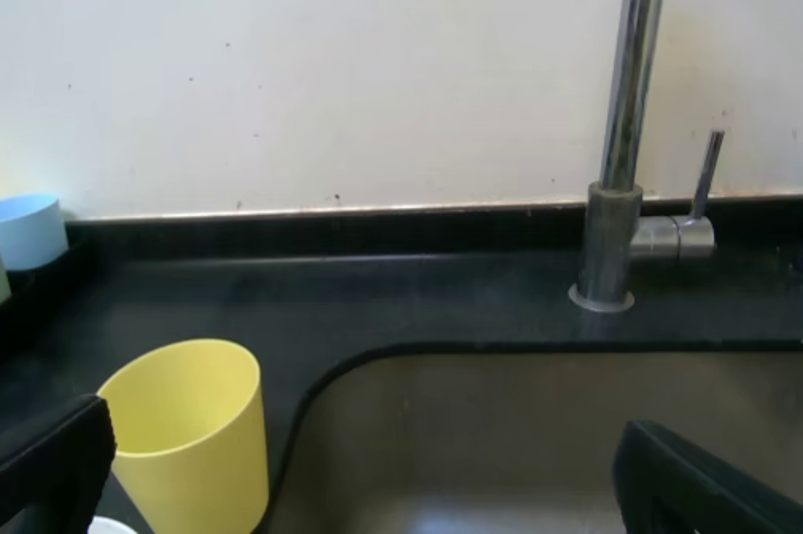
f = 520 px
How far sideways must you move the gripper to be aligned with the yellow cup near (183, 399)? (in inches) It comes to 3.7 in to the left.
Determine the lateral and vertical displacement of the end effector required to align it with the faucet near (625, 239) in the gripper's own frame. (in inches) It's 7.3 in to the right and 3.8 in down in the gripper's frame.
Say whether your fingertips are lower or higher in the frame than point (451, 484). The fingertips are higher in the frame.
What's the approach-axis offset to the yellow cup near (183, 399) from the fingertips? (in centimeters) About 12.5 cm along the axis.
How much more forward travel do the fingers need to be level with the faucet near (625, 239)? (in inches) It's 10.5 in.
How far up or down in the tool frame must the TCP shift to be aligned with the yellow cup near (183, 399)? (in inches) It's 4.7 in down.
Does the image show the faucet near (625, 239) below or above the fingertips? In the image, the faucet near (625, 239) is above the fingertips.
